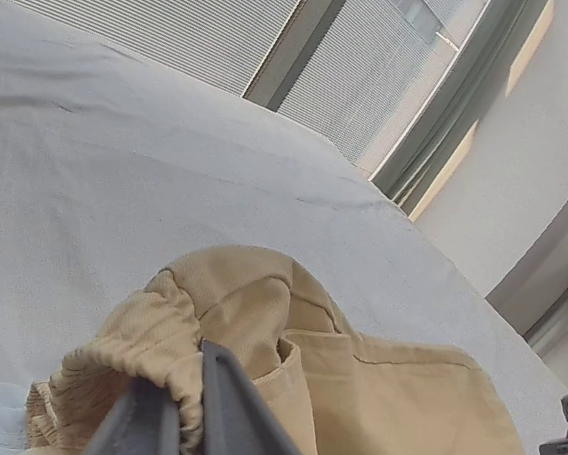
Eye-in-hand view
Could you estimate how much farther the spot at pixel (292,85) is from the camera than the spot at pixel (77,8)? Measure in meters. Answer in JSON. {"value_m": 0.56}
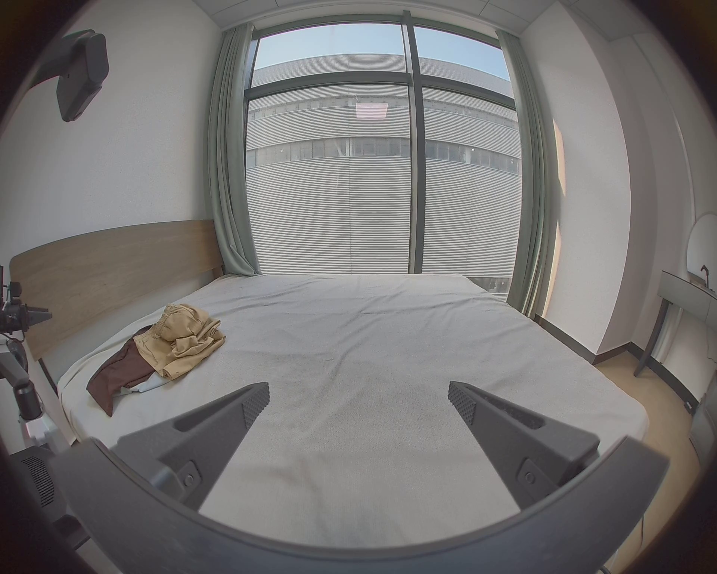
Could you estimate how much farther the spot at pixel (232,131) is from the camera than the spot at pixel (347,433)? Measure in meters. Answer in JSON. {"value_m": 0.75}
